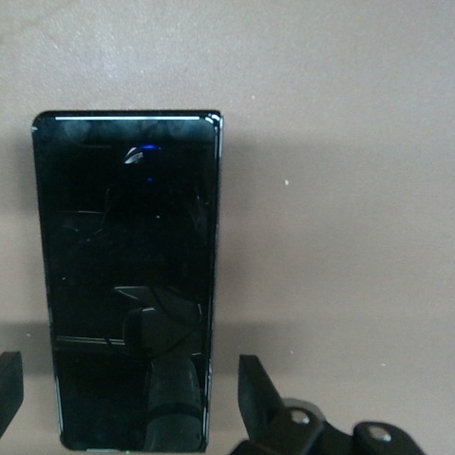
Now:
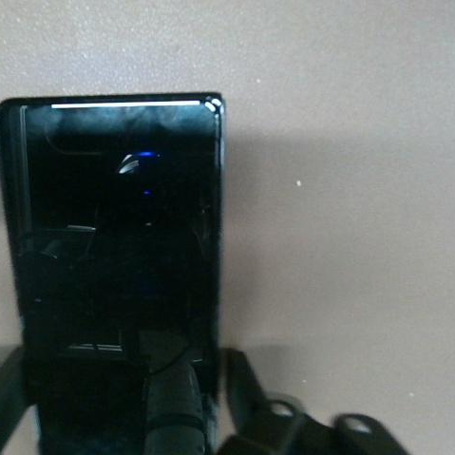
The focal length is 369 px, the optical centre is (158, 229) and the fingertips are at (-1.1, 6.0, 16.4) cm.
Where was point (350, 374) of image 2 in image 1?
[333, 347]
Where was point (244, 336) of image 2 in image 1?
[237, 314]
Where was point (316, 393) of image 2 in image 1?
[302, 363]
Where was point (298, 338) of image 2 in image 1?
[287, 317]
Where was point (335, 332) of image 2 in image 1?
[323, 312]
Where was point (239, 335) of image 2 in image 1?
[233, 313]
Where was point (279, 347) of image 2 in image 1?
[269, 323]
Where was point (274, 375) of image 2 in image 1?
[264, 347]
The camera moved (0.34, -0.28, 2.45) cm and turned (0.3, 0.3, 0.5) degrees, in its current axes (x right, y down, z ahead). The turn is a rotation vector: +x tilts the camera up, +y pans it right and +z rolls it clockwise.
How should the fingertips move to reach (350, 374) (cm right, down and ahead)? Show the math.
Same point in image 1: (333, 347)
Lens distortion: small
With the camera's turn undone = (333, 347) rotated by (-0.3, -0.3, -0.5) degrees = (332, 347)
Parallax in y = 347 - 374 = -27 px
Pixels from centre = 347 - 229 = 118 px
Depth = (focal length * move down - pixels from centre * move ahead) / parallax = (369 * (-0.28) - 118 * 2.45) / (-27) = (-103.32 - 289.1) / (-27) = -392.42 / (-27) = 14.5 cm
Right of the camera ~ 7.7 cm
Down from the camera ~ 5.8 cm
Offset = (right, down, depth) - fingertips = (7.7, 5.8, 14.5) - (-1.1, 6.0, 16.4) = (8.8, -0.2, -1.9) cm
Is that point where the fingertips would close? no
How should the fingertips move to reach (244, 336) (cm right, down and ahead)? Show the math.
Same point in image 1: (237, 314)
Lens distortion: small
With the camera's turn undone = (237, 314) rotated by (-0.3, -0.3, -0.5) degrees = (236, 315)
Parallax in y = 315 - 336 = -21 px
Pixels from centre = 315 - 229 = 86 px
Depth = (focal length * move down - pixels from centre * move ahead) / parallax = (369 * (-0.28) - 86 * 2.45) / (-21) = (-103.32 - 210.7) / (-21) = -314.02 / (-21) = 15.0 cm
Right of the camera = (x - centre x) * depth / focal length = (244 - 158) * 15.0 / 369 = 3.5 cm
Down from the camera = (y - centre y) * depth / focal length = (336 - 229) * 15.0 / 369 = 4.3 cm
Offset = (right, down, depth) - fingertips = (3.5, 4.3, 15.0) - (-1.1, 6.0, 16.4) = (4.6, -1.7, -1.4) cm
Is that point where the fingertips would close? maybe
